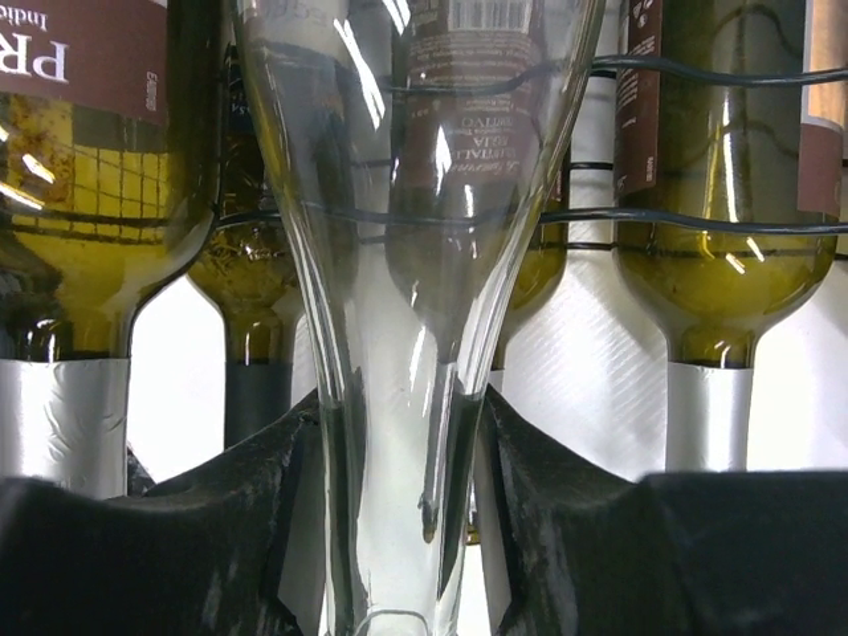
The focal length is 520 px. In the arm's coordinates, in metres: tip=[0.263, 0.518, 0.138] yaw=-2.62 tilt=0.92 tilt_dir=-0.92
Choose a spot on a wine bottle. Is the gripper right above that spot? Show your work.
Wine bottle: pixel (110, 92)
Going straight down, the gripper lands at: (406, 389)
Gap right in the image: about -0.050 m
Gap up in the image: about 0.066 m
Image right, in the arm's axes = (cos(yaw), sin(yaw)) = (cos(-2.62), sin(-2.62)) = (-0.867, -0.498)
Image up, in the arm's axes = (-sin(yaw), cos(yaw)) = (0.498, -0.867)
Move = gap right * image right + gap up * image up = -0.050 * (-0.867, -0.498) + 0.066 * (0.498, -0.867) = (0.076, -0.032) m
New position = tip + move = (0.263, 0.518) + (0.076, -0.032) = (0.339, 0.486) m
Distance to move = sqrt(0.076^2 + (-0.032)^2) = 0.082 m
Lined up (within 0.02 m)? 0.082 >= 0.02, so no
